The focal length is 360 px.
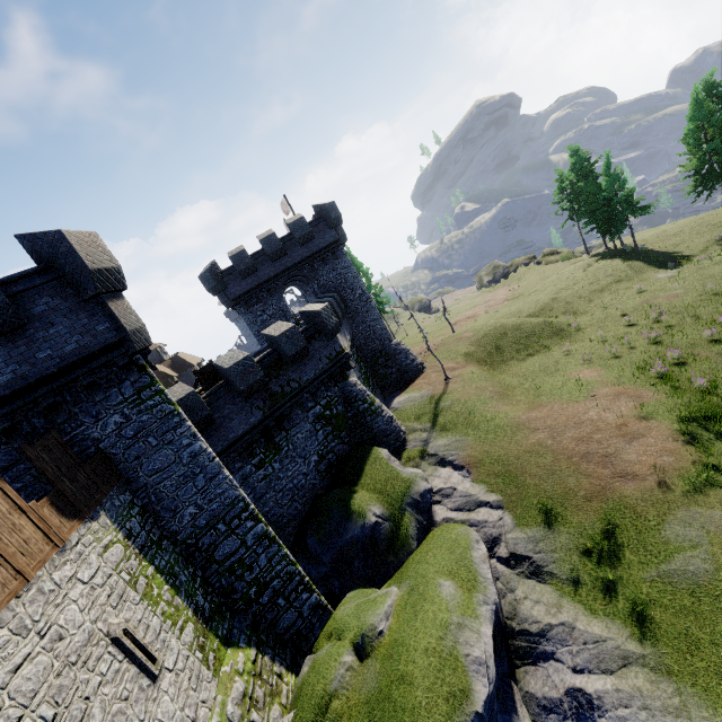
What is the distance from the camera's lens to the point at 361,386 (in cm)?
2227

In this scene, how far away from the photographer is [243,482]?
17.7 m

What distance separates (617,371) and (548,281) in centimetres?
2468

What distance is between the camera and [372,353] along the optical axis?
3123 centimetres

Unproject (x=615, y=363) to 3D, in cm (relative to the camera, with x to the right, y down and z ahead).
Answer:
(1486, 16, 2109)

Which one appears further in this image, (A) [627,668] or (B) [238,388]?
(B) [238,388]

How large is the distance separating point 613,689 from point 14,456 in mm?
16419

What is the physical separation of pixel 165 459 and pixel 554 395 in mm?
19434

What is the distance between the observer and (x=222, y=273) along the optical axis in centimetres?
2734

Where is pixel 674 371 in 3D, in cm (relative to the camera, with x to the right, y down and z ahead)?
(1616, 55, 1864)

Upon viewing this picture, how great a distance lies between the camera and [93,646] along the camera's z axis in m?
7.16

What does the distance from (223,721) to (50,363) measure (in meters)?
10.1

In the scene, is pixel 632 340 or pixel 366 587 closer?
pixel 366 587

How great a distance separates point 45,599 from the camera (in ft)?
22.5

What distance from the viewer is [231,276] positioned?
2747 cm

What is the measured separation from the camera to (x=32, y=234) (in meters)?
9.62

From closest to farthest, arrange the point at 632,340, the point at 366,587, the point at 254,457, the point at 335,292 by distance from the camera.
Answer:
the point at 366,587 → the point at 254,457 → the point at 632,340 → the point at 335,292

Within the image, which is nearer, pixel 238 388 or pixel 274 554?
pixel 274 554

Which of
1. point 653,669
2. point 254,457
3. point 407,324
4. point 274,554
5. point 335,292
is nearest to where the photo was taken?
point 653,669

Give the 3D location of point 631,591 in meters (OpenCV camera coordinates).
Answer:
(7.89, 6.74, 10.54)

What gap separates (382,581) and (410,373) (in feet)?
56.5

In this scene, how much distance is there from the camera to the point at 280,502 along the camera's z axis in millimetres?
18750

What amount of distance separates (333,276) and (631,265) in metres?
27.8
